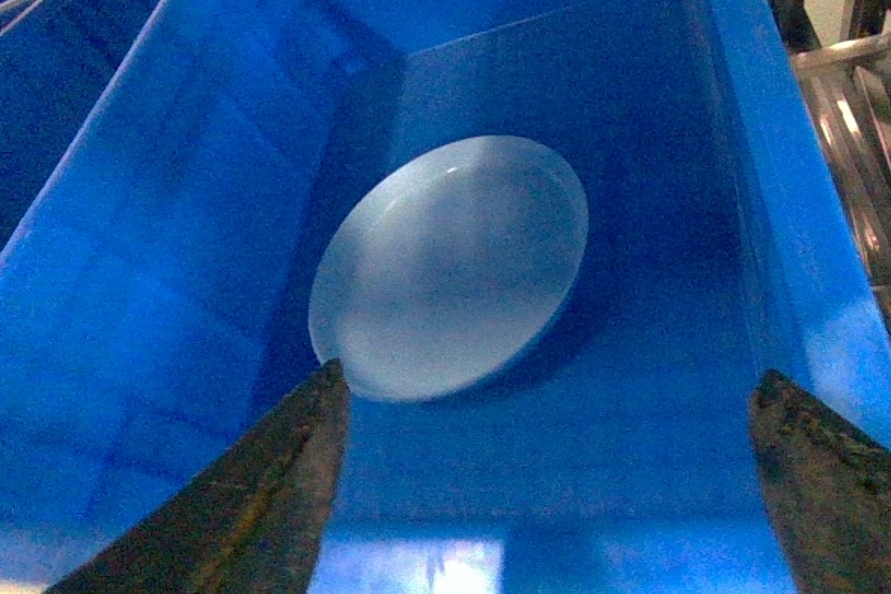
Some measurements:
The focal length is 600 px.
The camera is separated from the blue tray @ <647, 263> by 13.1 inches.
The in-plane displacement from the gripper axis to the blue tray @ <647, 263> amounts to 2.9 inches to the right and 4.1 inches down.
